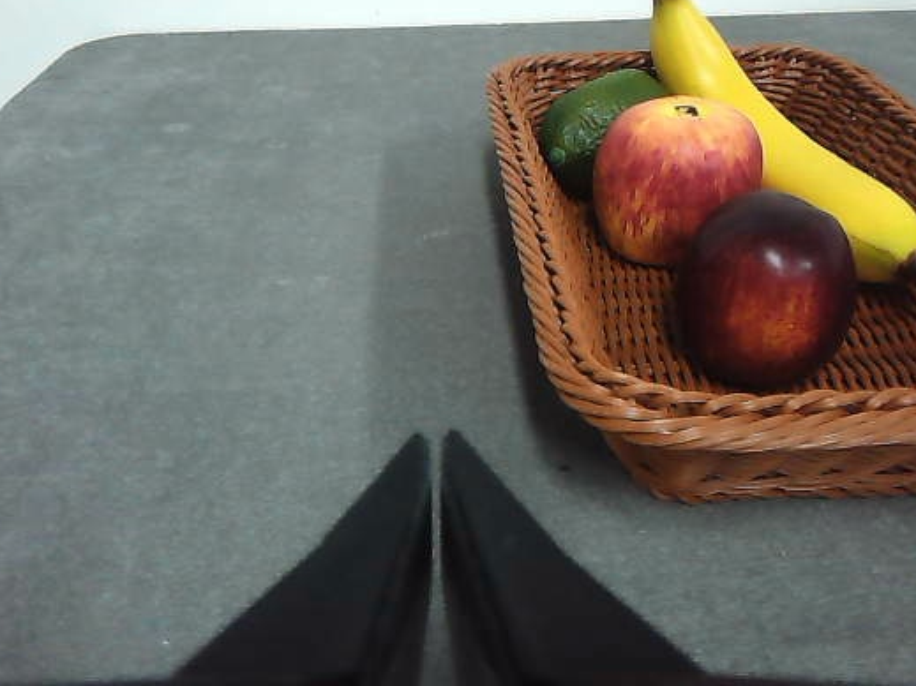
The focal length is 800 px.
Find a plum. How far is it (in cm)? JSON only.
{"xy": [763, 290], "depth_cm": 26.5}
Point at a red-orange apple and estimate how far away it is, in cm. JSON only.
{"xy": [675, 177], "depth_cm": 32.3}
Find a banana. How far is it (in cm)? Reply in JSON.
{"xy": [777, 140], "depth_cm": 36.7}
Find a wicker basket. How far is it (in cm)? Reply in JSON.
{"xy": [565, 298], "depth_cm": 25.4}
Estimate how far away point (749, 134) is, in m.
0.33
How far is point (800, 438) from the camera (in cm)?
21.3
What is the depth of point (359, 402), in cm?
30.5
